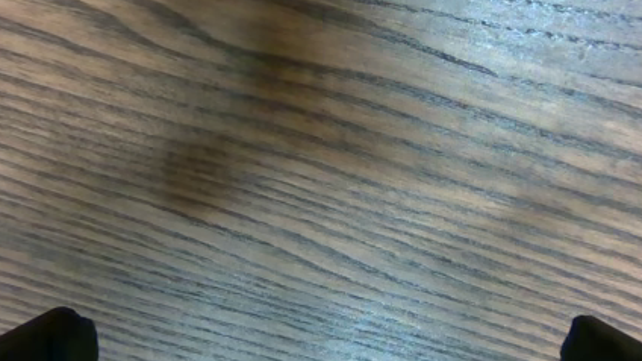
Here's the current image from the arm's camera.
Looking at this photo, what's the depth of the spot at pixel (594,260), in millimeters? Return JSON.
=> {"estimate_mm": 120}
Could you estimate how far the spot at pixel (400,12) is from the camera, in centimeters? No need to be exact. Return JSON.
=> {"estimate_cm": 11}
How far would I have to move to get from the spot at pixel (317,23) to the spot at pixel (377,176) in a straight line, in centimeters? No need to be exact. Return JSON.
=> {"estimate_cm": 4}
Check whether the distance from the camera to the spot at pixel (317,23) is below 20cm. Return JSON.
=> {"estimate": true}
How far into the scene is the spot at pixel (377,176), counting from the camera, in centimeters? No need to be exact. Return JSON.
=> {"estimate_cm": 12}
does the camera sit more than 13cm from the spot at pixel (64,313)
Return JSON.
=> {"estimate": false}
